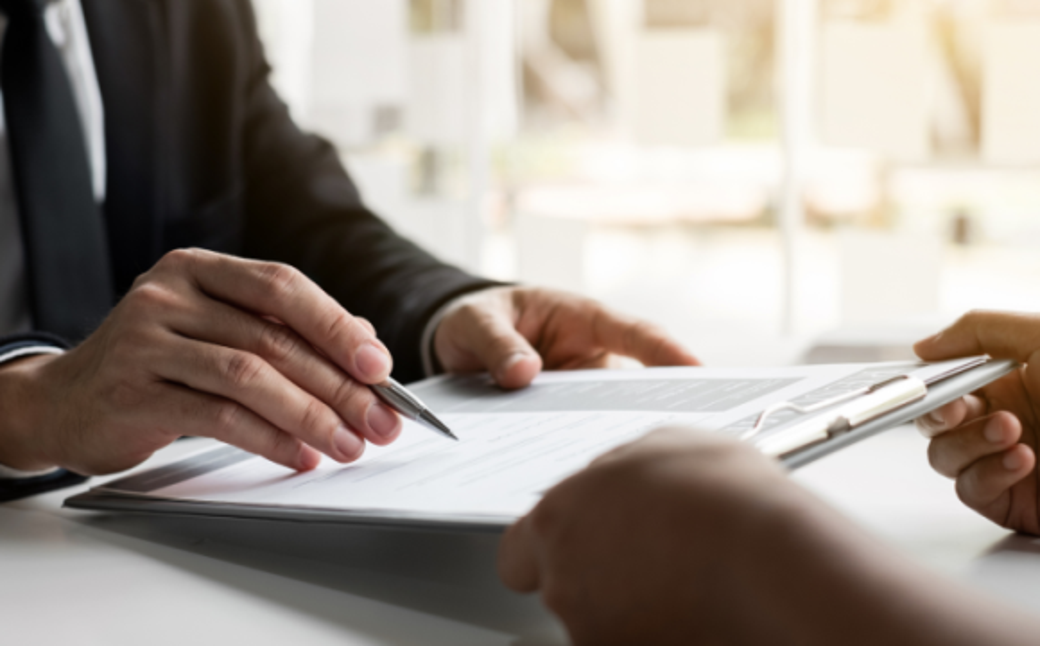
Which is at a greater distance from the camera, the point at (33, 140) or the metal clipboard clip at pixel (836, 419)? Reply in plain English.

The point at (33, 140).

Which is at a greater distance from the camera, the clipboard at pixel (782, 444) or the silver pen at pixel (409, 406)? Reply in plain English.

The silver pen.

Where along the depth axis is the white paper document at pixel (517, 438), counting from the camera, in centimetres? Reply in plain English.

The camera is 51.8 cm from the white paper document at pixel (517, 438).

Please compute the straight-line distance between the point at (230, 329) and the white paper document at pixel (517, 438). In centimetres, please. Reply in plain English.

~12.4 cm

